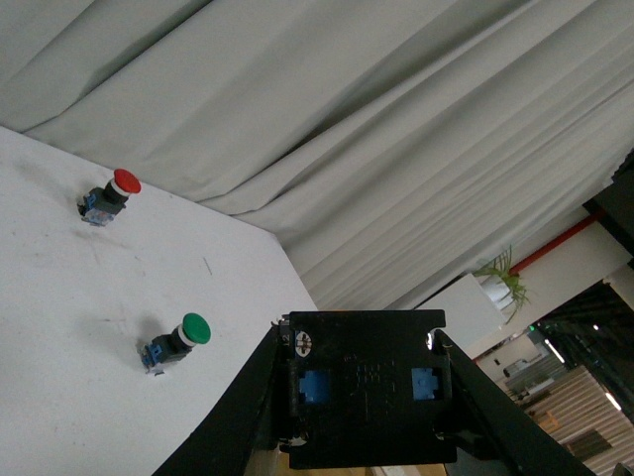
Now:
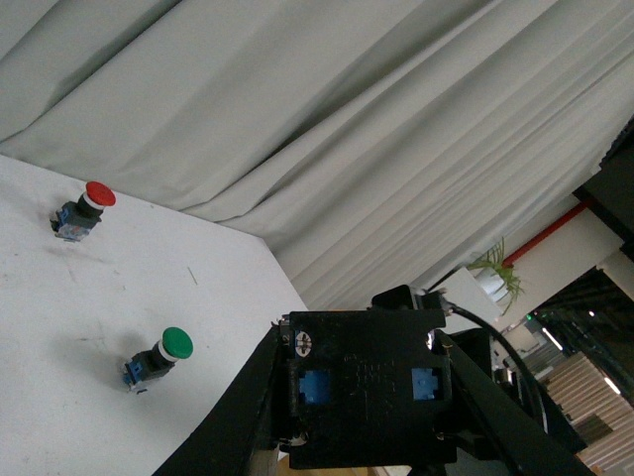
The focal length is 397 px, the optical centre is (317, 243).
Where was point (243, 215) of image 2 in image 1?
[257, 210]
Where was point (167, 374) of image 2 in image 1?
[185, 358]
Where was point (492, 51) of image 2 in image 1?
[512, 59]
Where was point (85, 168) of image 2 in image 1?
[111, 155]
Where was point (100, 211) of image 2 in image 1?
[125, 198]
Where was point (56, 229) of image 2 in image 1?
[83, 213]
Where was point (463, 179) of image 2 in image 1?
[475, 186]
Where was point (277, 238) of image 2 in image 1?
[289, 234]
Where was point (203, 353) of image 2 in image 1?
[218, 341]
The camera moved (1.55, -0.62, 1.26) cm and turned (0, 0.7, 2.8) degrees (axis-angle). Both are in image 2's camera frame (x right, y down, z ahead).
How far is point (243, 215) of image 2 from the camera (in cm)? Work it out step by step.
Match in image 1: (257, 210)
Lens distortion: small
With the camera's turn undone = (257, 210) rotated by (0, -0.7, -2.8) degrees = (250, 213)
Disparity in x = 250 - 243 = 7 px, too small to triangulate
Depth ≈ 87.8 cm
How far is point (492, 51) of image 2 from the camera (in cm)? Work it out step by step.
Match in image 1: (512, 59)
Lens distortion: small
With the camera's turn undone = (512, 59) rotated by (0, -0.7, -2.8) degrees = (497, 51)
Disparity in x = 497 - 492 = 5 px, too small to triangulate
Depth ≈ 74.2 cm
